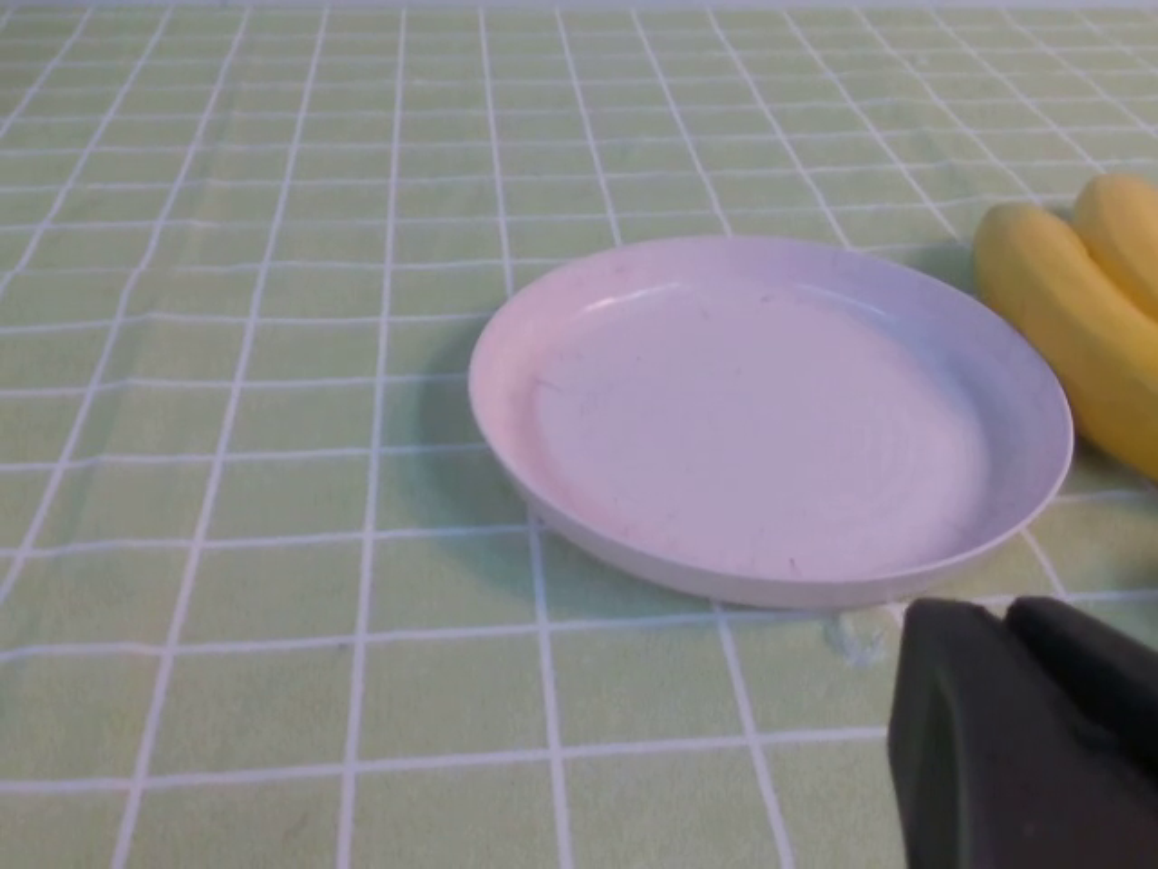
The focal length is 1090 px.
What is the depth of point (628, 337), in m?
0.403
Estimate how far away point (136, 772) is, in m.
0.258
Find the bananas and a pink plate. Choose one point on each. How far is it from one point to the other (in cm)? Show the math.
Bananas: at (1075, 308), depth ≈ 35.8 cm
Pink plate: at (769, 419), depth ≈ 36.5 cm
Gap in the image plane ≈ 10.4 cm
Depth gap = 36.5 − 35.8 = 0.7 cm
Distance = √(gap in the image plane² + depth gap²) = √(10.4² + 0.7²) = 10.4 cm
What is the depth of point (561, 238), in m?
0.472
